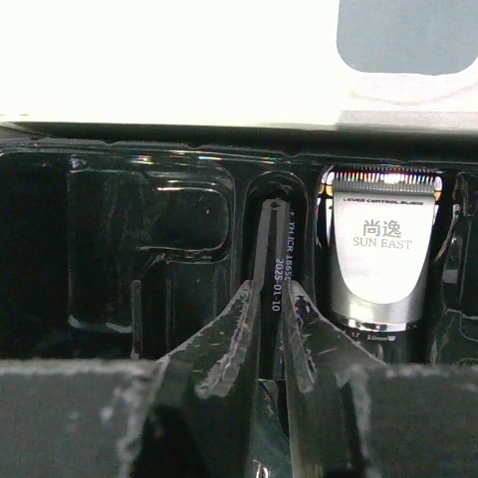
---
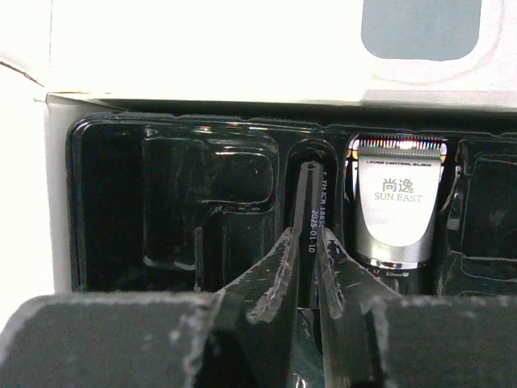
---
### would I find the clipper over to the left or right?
right

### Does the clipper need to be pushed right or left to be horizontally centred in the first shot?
left

